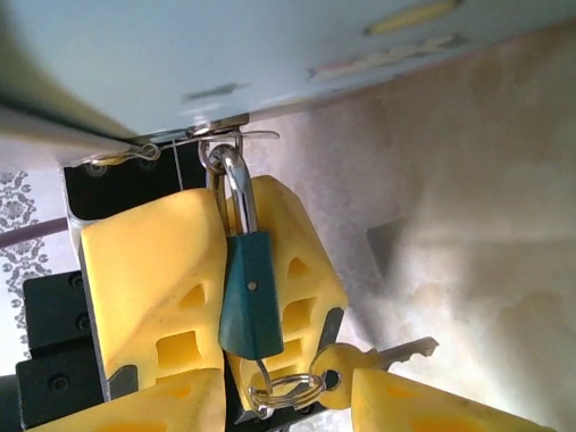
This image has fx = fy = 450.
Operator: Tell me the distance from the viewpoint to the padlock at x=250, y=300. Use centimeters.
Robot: 8.3 cm.
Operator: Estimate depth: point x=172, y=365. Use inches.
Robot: 3.6 in.
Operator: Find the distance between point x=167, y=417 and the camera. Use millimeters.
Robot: 70 mm.
